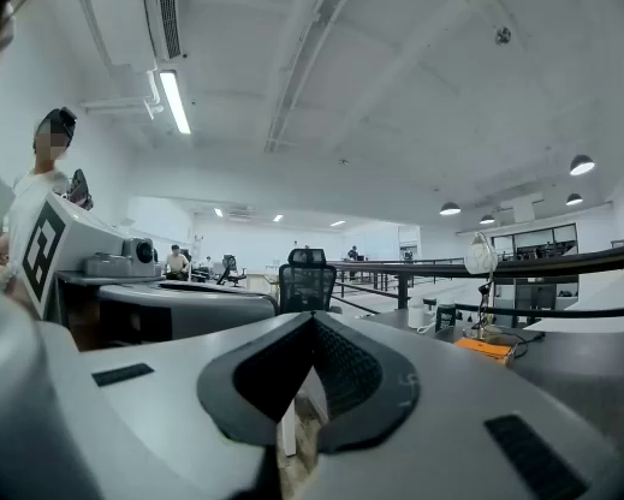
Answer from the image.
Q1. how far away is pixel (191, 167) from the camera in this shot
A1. 320.4 cm, roughly.

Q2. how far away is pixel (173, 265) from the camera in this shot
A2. 353.2 cm, roughly.

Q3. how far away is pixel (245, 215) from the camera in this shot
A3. 486.9 cm, roughly.

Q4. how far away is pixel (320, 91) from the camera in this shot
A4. 213.1 cm, roughly.

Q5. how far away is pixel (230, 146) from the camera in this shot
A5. 330.2 cm, roughly.

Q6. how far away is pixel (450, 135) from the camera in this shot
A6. 270.5 cm, roughly.

